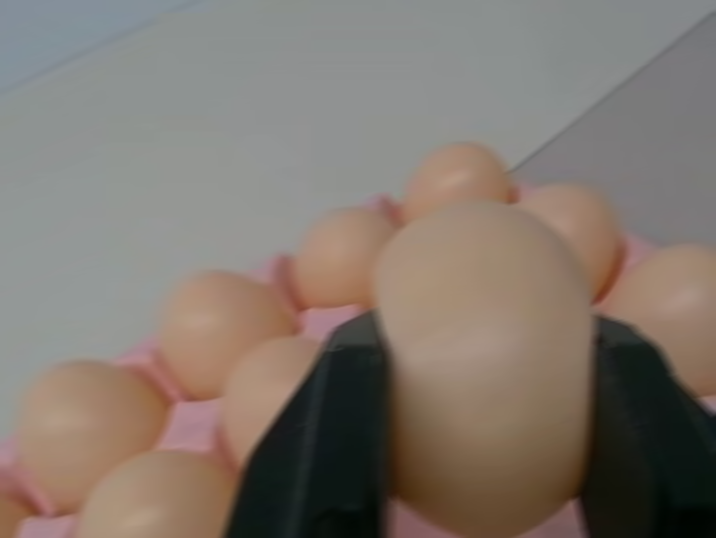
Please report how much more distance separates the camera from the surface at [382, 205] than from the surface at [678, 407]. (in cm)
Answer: 18.0 cm.
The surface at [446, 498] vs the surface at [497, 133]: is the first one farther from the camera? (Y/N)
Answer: N.
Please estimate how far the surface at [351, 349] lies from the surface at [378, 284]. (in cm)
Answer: 1.5 cm.
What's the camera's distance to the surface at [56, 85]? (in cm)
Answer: 47.6 cm.
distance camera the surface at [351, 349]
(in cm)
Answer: 8.0 cm.
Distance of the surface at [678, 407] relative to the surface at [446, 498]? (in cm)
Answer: 3.1 cm.
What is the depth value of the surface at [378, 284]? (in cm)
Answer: 9.2 cm.
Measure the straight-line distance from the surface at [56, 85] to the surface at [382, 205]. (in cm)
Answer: 33.8 cm.
